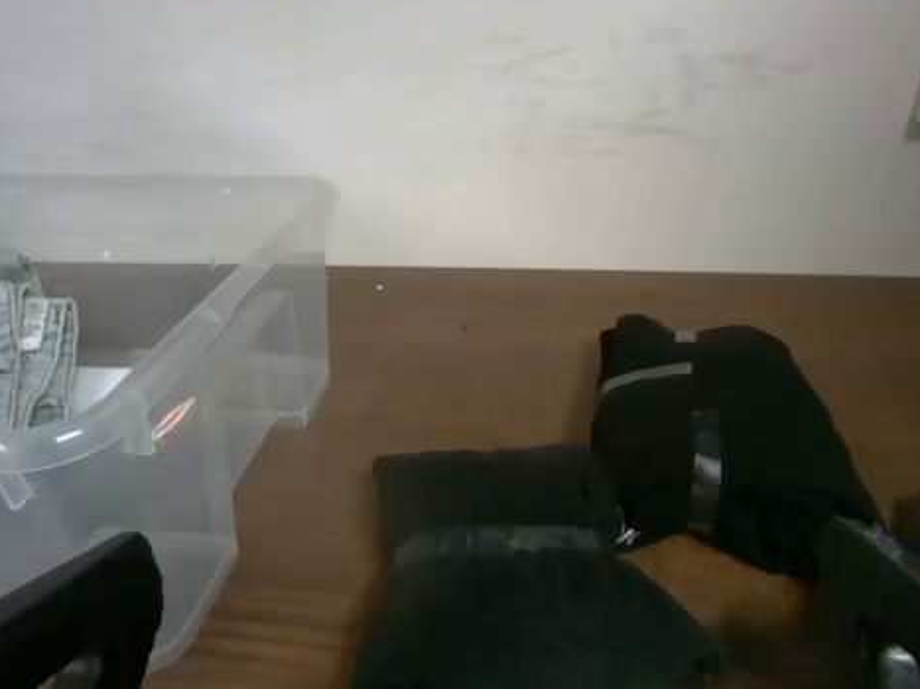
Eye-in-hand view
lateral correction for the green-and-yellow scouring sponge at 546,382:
Not in view
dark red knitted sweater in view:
False
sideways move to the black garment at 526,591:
Right by 2.5 cm
